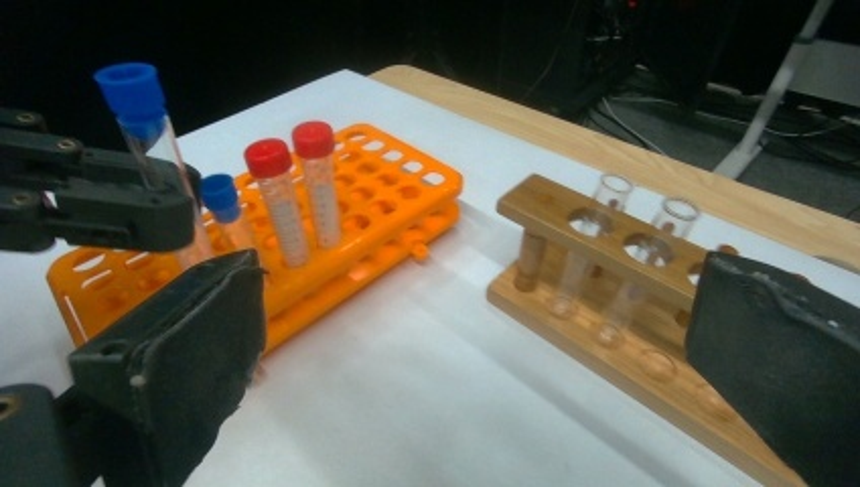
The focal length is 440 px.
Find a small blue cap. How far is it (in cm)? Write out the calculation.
Pixel: (216, 187)
Edge pixels: (212, 175), (228, 221)
Apparent size = sqrt((228 - 212)^2 + (221 - 175)^2) = 49 px
Physical size ≈ 2.2 cm
Depth = focal length * physical size / apparent size = 440 * 2.2 / 49 = 19.8 cm
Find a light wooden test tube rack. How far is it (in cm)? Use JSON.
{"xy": [643, 366], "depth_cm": 23.9}
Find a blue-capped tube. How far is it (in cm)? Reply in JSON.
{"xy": [126, 80], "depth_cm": 13.4}
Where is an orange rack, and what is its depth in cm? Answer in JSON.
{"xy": [398, 187], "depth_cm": 30.8}
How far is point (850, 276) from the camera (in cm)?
30.0
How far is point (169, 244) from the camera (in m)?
0.16
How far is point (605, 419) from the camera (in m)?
0.23
